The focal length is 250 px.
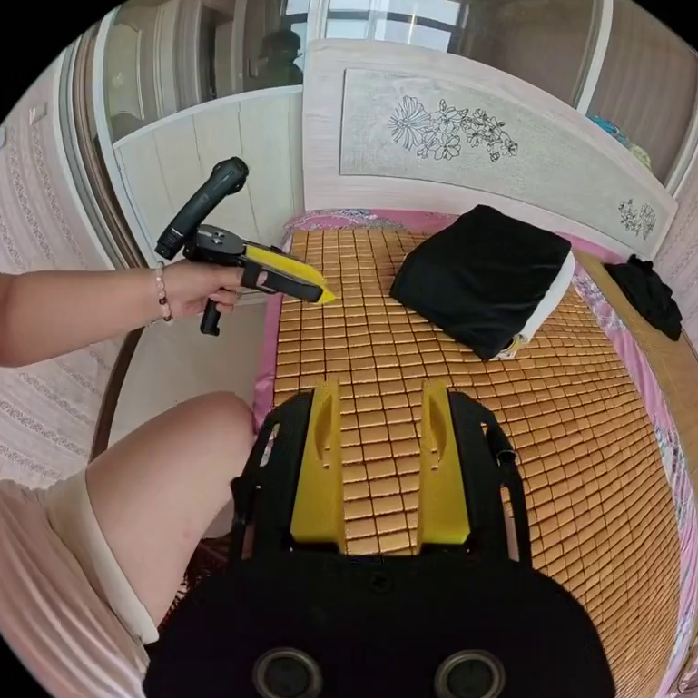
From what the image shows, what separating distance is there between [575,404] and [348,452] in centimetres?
49.8

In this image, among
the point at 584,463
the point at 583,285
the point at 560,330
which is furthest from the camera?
the point at 583,285

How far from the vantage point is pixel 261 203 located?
988mm

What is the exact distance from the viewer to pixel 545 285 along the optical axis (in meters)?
0.393

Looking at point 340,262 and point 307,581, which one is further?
point 340,262

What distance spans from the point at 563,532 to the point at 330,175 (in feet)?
3.602

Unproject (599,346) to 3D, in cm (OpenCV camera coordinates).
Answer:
(71.8, -3.5, 51.2)

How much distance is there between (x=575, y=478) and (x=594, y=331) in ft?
1.646

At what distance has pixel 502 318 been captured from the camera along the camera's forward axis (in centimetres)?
41.1

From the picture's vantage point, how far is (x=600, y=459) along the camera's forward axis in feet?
1.077

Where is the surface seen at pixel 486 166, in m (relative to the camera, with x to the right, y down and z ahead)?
(0.452, -0.661, 0.692)

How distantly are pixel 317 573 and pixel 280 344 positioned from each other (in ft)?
1.542

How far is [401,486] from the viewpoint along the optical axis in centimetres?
33.6

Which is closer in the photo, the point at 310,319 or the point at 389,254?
the point at 310,319

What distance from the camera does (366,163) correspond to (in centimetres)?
71.8

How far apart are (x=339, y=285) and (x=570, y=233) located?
3.720 feet

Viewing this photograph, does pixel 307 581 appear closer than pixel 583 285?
Yes

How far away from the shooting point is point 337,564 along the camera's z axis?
0.042 metres

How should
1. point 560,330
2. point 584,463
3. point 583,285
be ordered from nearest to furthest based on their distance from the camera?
point 584,463 < point 560,330 < point 583,285

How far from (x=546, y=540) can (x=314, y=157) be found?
111.6 cm

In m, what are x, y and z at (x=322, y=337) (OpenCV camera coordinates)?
(-0.052, -0.023, 0.500)

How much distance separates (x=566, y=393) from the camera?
0.423 meters

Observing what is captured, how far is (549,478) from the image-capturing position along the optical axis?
1.057ft
